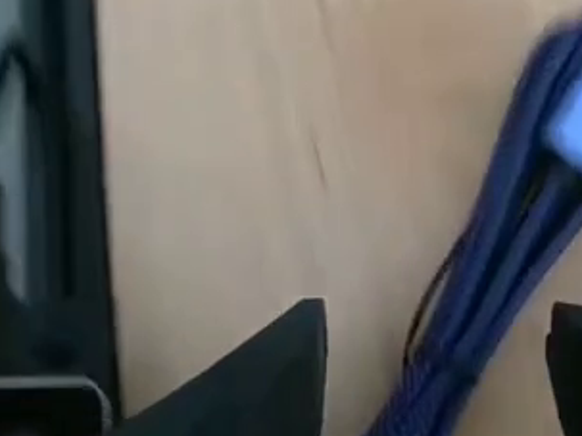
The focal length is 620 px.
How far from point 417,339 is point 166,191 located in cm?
6.3

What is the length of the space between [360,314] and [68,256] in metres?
0.063

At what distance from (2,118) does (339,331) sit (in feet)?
0.302

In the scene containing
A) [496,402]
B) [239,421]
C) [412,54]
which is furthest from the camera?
[412,54]

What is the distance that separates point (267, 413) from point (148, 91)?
0.099 meters

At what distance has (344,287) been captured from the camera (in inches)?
4.96

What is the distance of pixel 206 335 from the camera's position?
0.429ft

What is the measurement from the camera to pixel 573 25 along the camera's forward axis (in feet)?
0.392

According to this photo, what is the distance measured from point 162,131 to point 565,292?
9.4 cm

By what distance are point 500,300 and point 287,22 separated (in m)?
0.080

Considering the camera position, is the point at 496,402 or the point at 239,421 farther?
the point at 496,402

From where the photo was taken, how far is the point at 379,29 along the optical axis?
13.9 centimetres

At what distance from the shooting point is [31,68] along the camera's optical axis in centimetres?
15.5

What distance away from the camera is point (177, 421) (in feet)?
0.214

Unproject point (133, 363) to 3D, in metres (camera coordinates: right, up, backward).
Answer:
(-0.031, -0.030, -0.133)

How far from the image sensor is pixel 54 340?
131 mm

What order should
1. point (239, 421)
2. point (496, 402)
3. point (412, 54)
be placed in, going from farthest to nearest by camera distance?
point (412, 54) > point (496, 402) > point (239, 421)

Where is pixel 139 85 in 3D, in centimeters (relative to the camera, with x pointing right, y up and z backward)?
(-3.4, 3.1, -15.0)

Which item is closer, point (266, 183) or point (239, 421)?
point (239, 421)

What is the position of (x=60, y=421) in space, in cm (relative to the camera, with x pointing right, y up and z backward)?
(-4.1, -3.7, -12.0)

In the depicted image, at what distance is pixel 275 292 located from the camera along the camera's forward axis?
13.0 cm

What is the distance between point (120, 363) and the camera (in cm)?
13.3
